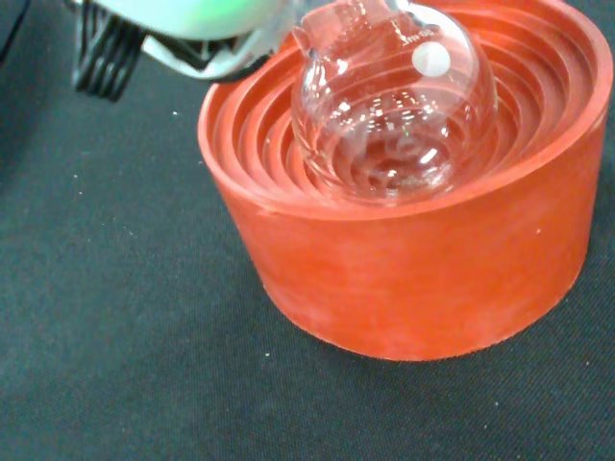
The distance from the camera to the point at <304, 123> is 0.144 m.
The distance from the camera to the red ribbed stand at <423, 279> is 0.119 m.
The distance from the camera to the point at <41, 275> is 0.194 m.
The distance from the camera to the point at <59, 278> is 0.191 m.
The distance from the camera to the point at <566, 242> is 0.130 m.
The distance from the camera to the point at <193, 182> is 0.213 m.
